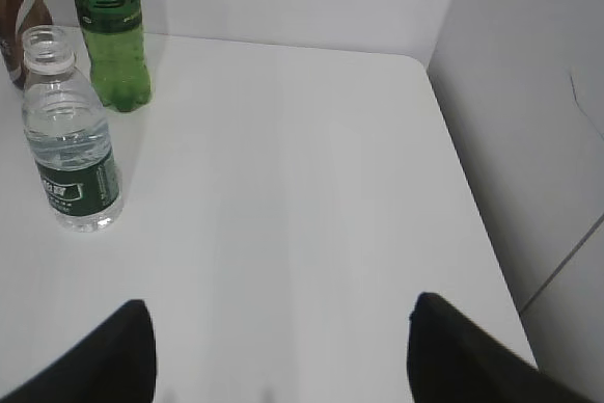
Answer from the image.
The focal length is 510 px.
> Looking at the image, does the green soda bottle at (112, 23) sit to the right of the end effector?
No.
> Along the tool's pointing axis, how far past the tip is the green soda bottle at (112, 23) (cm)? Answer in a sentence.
Along the gripper's pointing direction, the green soda bottle at (112, 23) lies ahead of the fingertips by 40.2 cm.
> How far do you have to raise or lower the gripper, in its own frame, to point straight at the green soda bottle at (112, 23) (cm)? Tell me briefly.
The gripper should go 5.2 cm up.
